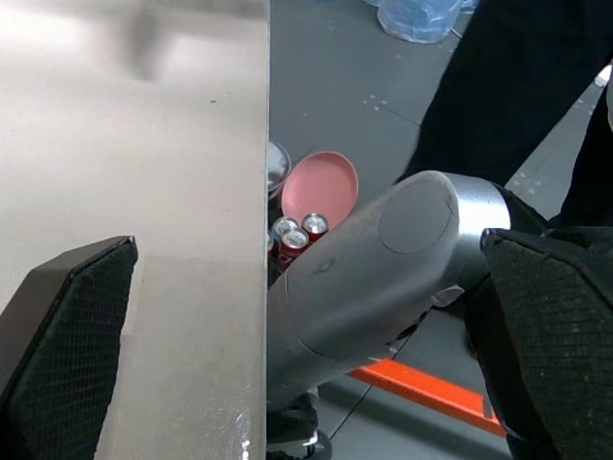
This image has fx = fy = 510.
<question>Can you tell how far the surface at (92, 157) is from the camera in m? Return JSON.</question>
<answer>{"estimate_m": 0.154}</answer>
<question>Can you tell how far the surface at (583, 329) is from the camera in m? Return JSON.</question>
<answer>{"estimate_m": 0.075}</answer>
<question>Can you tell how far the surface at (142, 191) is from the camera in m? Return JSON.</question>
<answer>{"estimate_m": 0.148}</answer>
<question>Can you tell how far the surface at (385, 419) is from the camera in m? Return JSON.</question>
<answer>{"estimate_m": 0.838}</answer>
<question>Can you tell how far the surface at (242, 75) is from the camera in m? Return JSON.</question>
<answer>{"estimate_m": 0.192}</answer>
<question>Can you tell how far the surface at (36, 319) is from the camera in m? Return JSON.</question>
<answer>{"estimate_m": 0.065}</answer>
